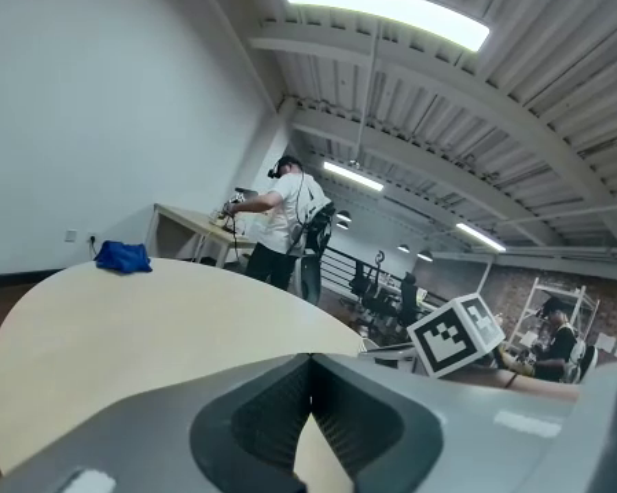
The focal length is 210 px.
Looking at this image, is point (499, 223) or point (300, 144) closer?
point (499, 223)

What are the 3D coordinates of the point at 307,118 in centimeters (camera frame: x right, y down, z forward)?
(-2.8, -189.8, 282.2)

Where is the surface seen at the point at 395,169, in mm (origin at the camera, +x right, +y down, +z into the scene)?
(1547, -1404, 3463)

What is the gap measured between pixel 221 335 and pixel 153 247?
1.907m

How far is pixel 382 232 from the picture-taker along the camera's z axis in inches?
169.35

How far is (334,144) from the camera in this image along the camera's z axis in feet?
12.017

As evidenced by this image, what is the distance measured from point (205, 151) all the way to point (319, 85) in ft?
5.280

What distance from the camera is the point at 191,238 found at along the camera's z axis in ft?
7.440

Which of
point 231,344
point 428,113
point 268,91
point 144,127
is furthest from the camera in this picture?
point 268,91

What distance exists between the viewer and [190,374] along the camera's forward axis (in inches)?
10.90

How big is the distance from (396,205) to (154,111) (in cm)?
413.9

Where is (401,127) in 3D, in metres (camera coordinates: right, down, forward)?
(1.164, -1.525, 2.296)

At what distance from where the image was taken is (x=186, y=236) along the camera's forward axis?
217.3 centimetres

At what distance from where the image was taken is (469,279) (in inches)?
152.08

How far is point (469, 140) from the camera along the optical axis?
187.2cm

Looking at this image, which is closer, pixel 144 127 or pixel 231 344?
pixel 231 344

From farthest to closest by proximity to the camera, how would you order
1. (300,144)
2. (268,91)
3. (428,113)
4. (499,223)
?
(300,144)
(499,223)
(268,91)
(428,113)

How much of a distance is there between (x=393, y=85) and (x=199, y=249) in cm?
284.8

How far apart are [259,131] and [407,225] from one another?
3400mm

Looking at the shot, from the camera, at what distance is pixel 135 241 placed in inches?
60.99

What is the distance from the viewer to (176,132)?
4.998 feet

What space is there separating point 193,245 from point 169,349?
235.2 cm

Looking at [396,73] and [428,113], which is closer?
[396,73]
